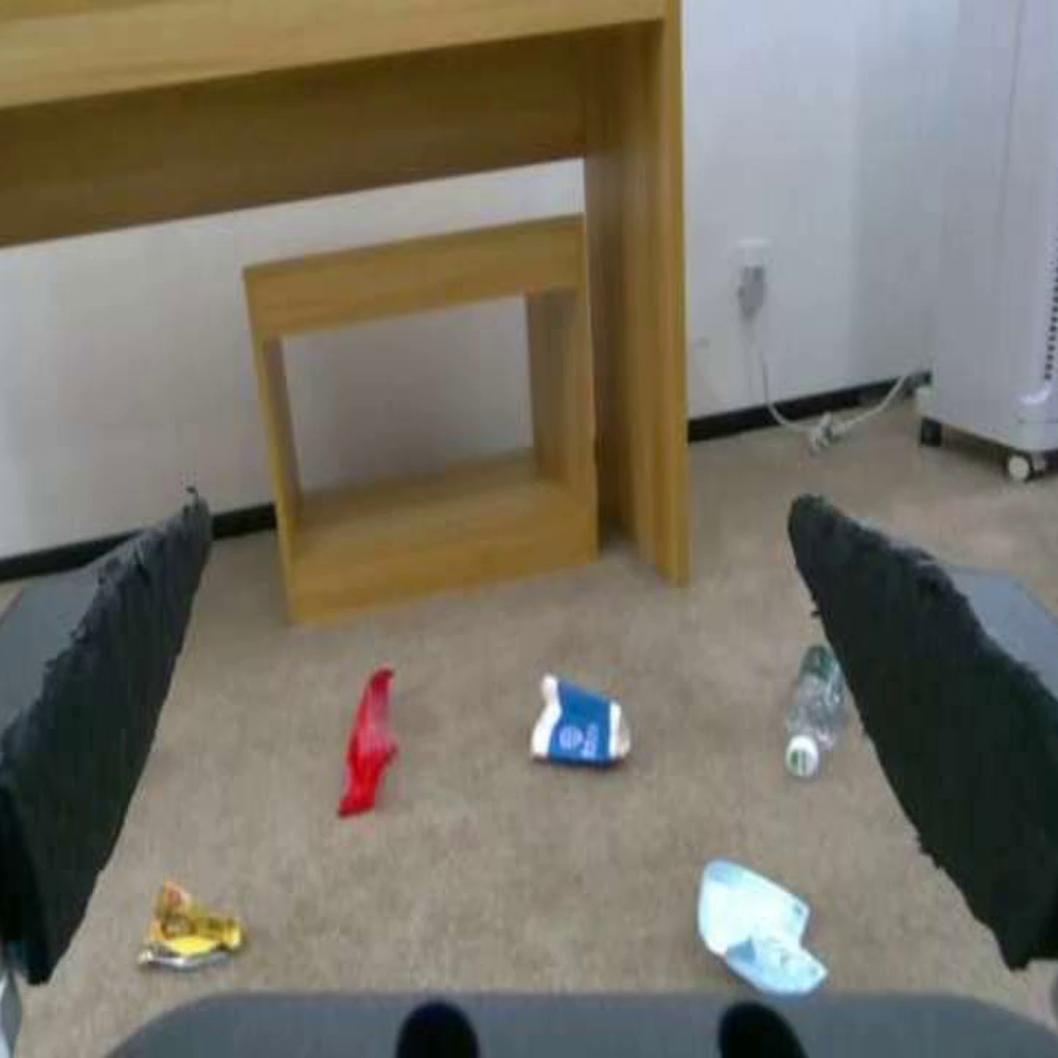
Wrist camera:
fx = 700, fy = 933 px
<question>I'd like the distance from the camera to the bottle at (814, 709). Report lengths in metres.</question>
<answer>0.826</answer>
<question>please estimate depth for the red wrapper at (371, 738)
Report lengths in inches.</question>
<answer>36.1</answer>
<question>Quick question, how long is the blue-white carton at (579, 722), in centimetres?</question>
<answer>11.5</answer>
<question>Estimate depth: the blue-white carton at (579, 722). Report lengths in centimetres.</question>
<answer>85.8</answer>
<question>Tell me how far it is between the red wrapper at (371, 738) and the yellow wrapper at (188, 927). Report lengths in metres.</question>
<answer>0.285</answer>
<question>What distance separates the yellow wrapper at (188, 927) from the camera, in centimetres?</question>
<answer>70.1</answer>
